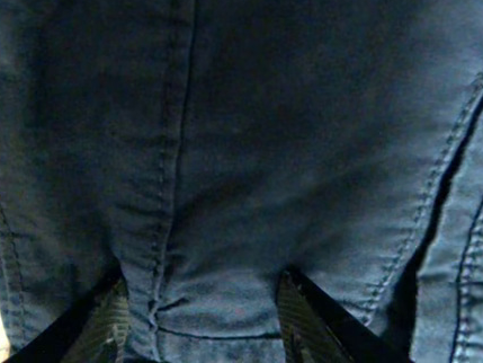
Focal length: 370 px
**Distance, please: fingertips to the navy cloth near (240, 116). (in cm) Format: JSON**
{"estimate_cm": 4.6}

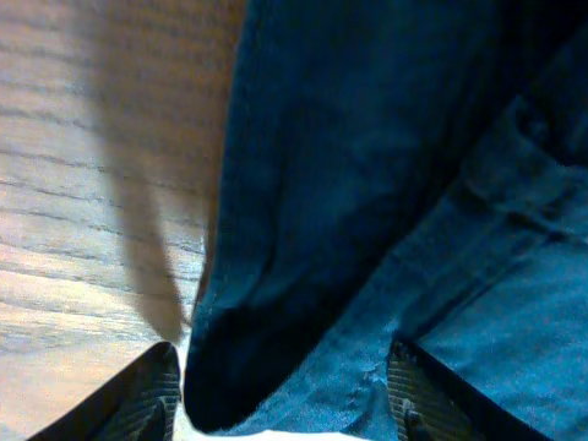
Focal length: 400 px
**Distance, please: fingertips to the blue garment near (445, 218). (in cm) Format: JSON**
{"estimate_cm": 5.0}

